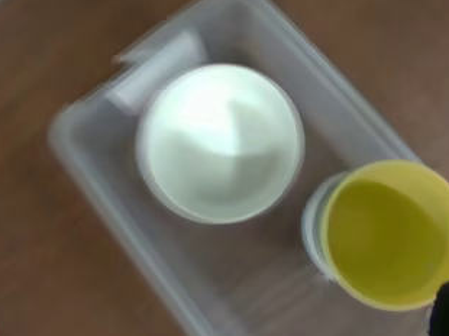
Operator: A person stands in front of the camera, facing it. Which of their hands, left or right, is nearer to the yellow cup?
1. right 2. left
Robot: 2
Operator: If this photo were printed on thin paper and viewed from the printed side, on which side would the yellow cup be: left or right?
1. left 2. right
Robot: 2
